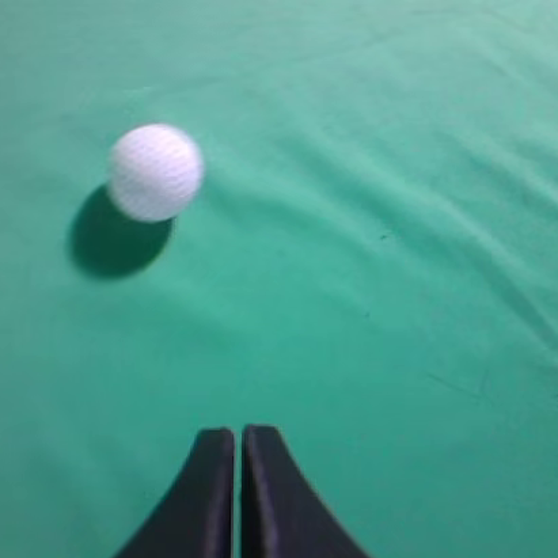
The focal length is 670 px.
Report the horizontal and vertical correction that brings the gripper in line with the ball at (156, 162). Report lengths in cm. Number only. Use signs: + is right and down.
[-3.4, -2.9]
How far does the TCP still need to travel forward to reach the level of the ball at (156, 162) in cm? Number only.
17.4
